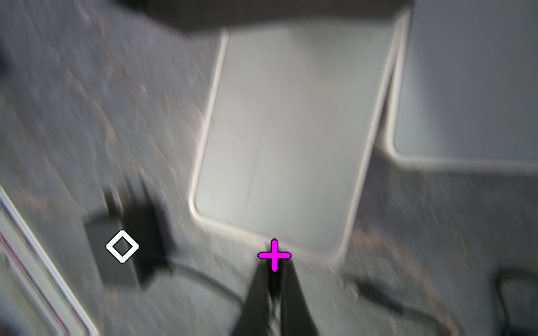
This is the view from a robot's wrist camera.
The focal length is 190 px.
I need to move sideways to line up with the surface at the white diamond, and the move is 4 in left.
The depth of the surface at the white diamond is 5 in.
